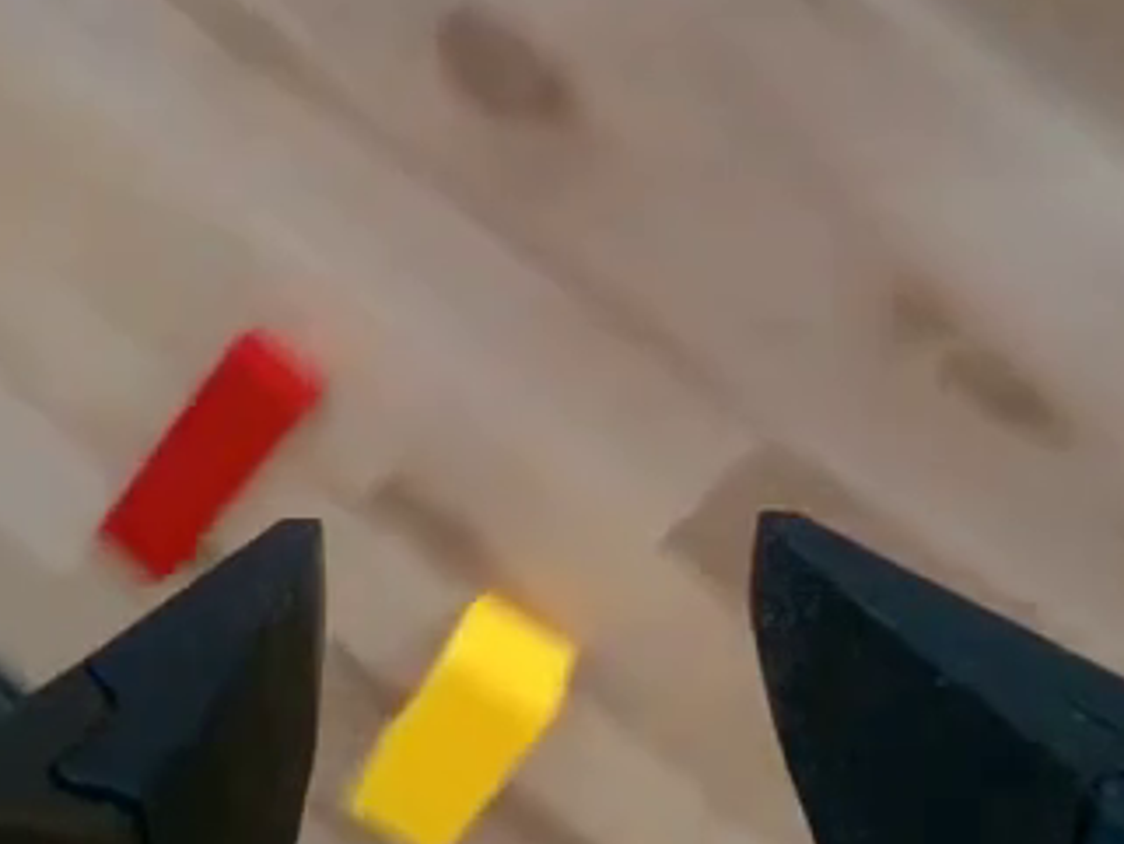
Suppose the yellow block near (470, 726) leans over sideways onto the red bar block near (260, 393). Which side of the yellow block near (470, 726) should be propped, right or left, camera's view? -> left
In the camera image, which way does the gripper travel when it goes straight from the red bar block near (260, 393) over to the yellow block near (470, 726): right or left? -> right
